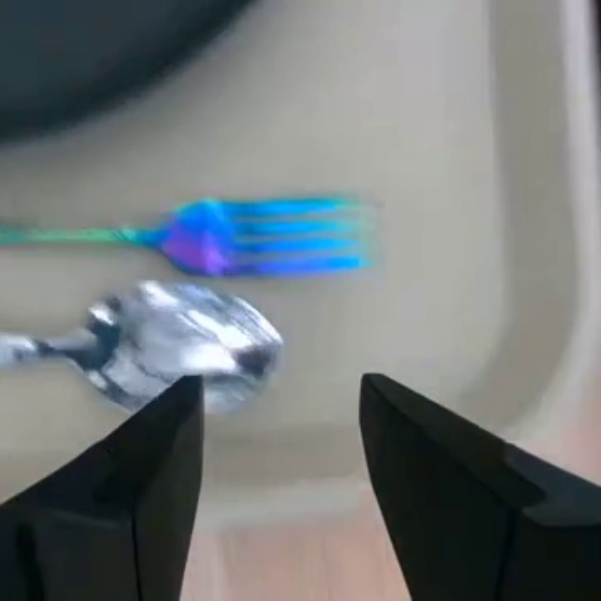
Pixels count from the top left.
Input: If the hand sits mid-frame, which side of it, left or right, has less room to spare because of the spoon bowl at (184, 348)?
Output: Left.
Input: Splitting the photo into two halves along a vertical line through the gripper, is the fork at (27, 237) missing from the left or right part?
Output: Right.
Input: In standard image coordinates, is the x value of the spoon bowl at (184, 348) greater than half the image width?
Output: No.
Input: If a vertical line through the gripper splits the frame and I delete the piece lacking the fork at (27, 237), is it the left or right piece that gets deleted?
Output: Right.
